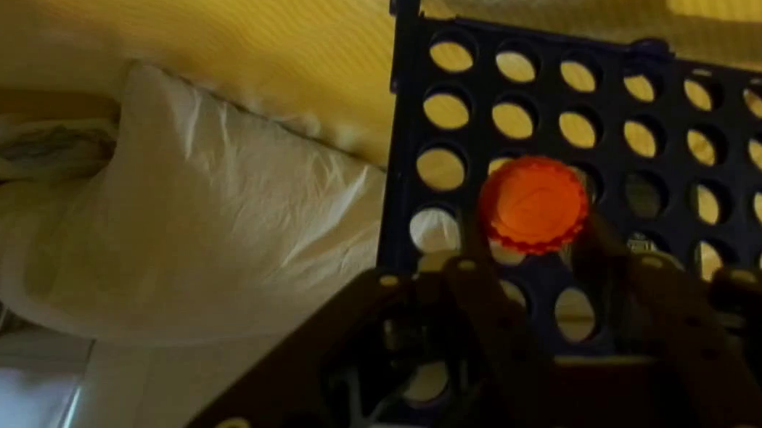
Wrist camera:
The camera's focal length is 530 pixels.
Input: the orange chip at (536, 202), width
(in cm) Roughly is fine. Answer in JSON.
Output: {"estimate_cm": 3}
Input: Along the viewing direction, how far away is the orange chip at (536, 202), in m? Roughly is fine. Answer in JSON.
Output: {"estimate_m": 0.15}
